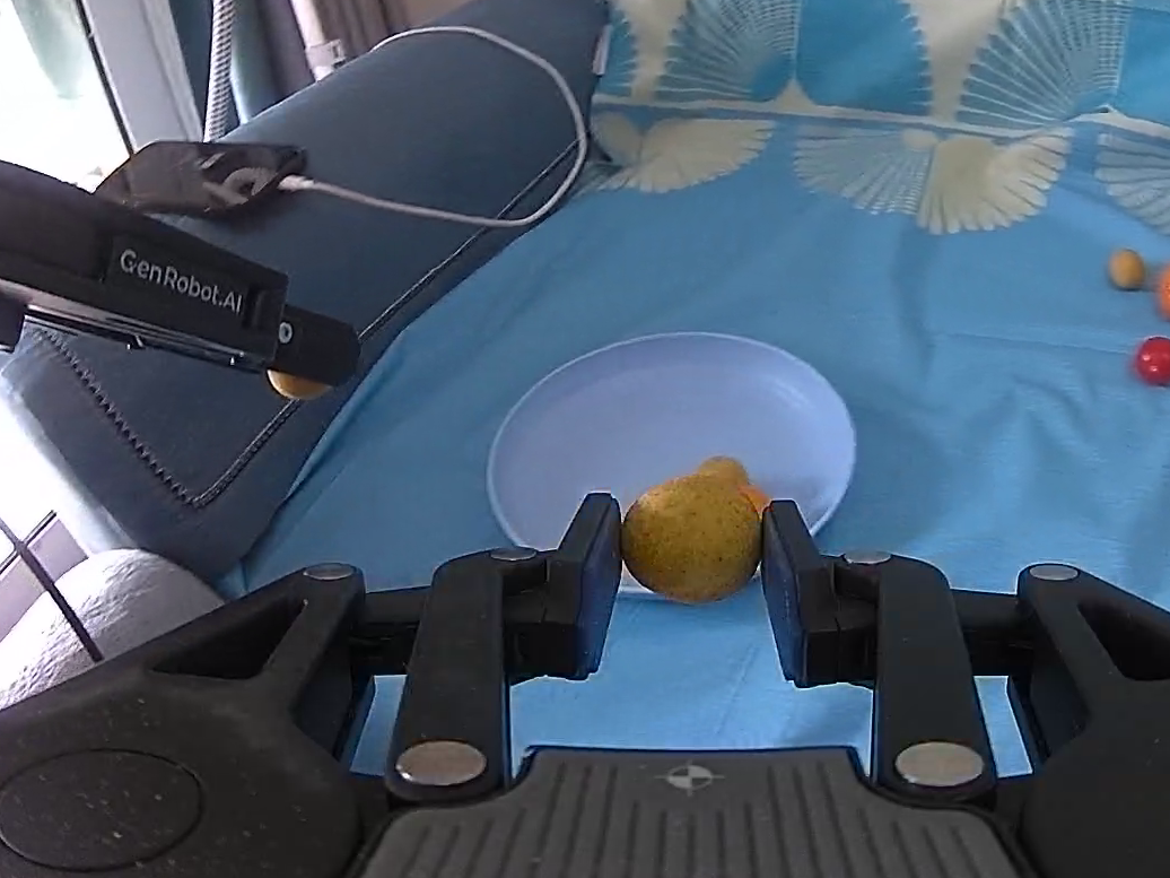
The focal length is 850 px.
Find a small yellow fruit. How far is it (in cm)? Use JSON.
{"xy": [691, 539], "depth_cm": 12.4}
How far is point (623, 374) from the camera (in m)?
0.516
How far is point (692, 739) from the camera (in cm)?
32.7
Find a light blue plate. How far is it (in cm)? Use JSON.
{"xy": [629, 417], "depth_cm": 49.4}
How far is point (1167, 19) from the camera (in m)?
0.609
